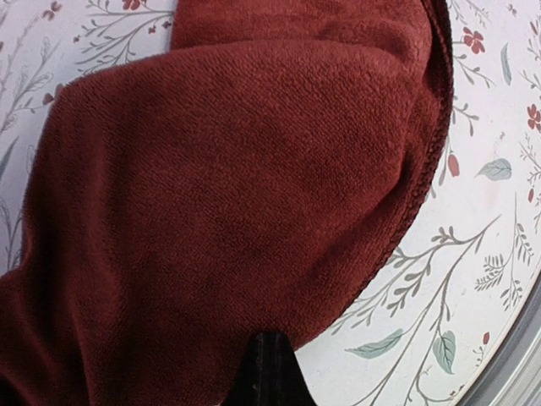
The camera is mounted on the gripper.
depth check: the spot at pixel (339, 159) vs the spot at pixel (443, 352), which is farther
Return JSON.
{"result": "spot at pixel (443, 352)"}
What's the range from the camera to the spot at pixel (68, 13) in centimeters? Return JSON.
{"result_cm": 9.7}
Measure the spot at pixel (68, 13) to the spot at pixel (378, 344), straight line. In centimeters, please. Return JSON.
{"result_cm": 21.7}
